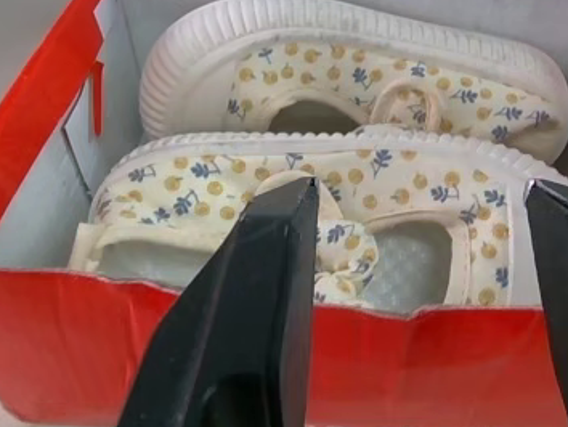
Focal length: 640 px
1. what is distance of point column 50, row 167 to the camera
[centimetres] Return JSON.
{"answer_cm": 19.5}
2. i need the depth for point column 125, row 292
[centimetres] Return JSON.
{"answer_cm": 13.8}
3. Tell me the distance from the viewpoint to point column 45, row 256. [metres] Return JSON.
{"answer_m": 0.194}
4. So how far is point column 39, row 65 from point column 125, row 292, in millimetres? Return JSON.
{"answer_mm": 87}
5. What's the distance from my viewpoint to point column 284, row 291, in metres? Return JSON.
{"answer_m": 0.069}
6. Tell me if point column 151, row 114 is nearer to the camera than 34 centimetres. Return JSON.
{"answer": true}
